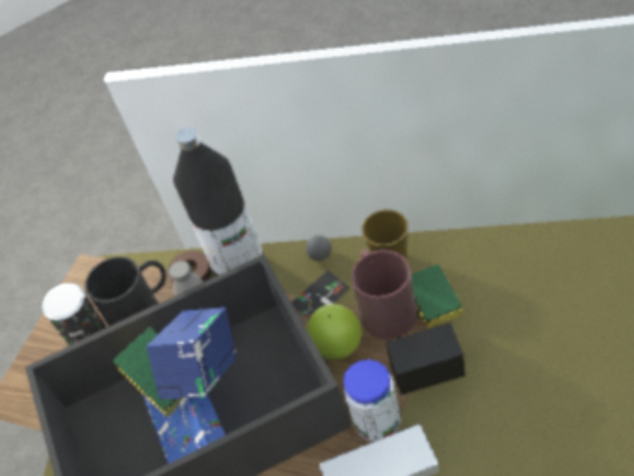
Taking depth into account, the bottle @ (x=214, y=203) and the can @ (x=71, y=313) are 0.27 meters apart.
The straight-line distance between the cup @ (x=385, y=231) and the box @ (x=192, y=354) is 0.41 meters.
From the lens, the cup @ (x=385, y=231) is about 1.36 meters away.
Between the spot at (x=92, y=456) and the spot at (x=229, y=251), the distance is 0.36 meters.
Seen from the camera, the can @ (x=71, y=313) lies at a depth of 1.27 meters.
